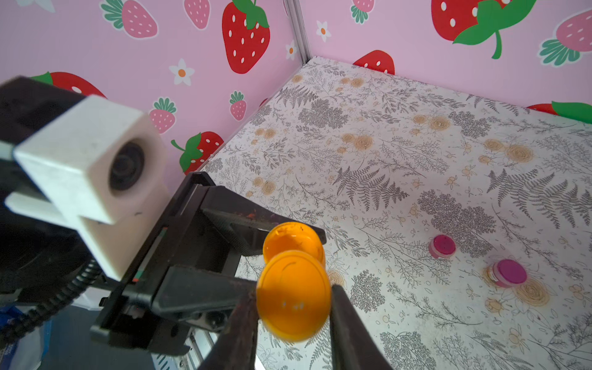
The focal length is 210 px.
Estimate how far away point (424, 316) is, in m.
0.329
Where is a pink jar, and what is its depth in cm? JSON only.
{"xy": [506, 273], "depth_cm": 30.0}
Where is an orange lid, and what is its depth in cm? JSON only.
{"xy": [293, 284], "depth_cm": 8.4}
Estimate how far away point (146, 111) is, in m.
0.546
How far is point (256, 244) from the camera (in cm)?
13.4
